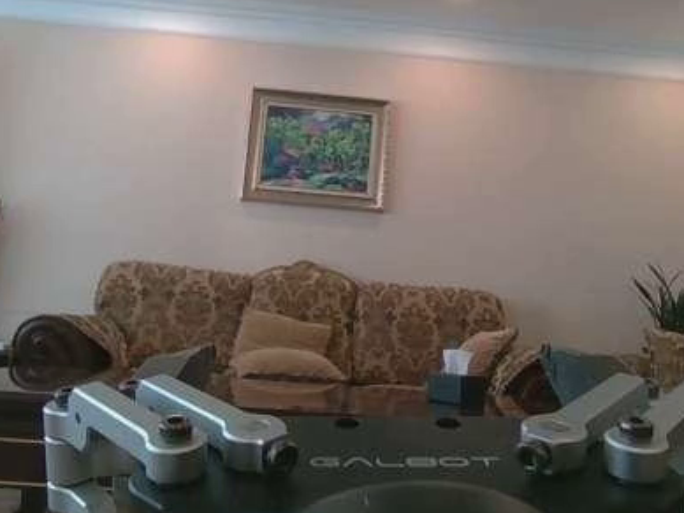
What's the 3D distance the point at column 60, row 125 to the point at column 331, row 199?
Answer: 1.54 m.
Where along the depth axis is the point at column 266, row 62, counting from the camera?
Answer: 3.86 m.
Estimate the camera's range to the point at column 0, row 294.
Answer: 3.61 m.
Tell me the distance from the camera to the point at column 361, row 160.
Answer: 3.81 m.
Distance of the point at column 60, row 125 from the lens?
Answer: 3.73 m.
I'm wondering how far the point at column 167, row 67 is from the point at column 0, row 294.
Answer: 1.51 m.
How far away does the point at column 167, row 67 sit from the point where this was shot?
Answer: 3.81 m.
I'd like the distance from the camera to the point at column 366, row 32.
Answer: 3.90 m.
